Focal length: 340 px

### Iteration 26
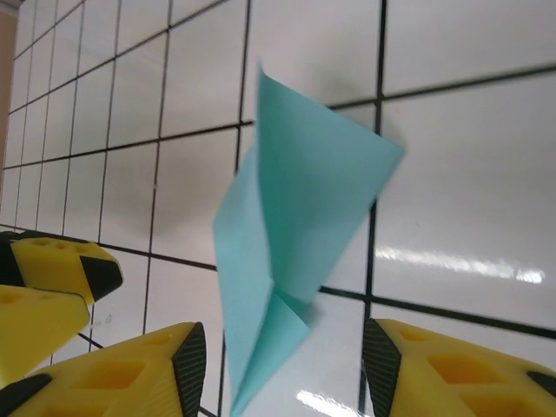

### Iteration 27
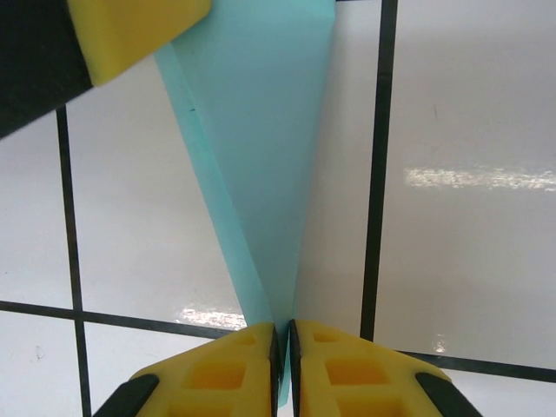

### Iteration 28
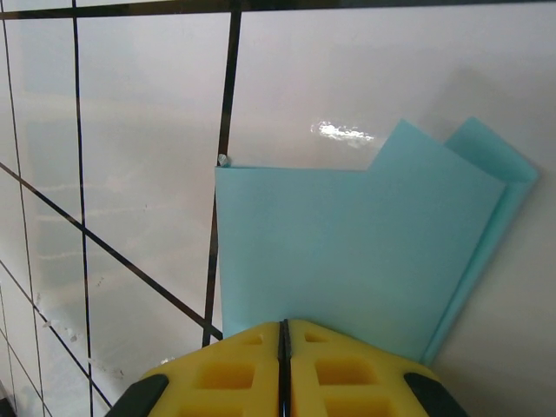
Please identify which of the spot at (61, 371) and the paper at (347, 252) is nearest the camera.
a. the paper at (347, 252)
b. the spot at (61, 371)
a
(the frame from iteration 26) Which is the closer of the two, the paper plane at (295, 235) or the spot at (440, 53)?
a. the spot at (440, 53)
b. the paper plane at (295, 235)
a
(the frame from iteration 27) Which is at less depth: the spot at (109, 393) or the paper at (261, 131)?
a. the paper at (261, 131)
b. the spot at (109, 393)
a
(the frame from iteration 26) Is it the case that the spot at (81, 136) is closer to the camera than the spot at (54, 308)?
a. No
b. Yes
a
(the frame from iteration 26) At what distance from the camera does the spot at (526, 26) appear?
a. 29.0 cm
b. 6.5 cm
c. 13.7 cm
c
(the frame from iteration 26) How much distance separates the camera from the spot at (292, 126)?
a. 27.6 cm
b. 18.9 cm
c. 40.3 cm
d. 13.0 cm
b
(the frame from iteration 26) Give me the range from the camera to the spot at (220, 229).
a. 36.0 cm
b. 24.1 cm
b
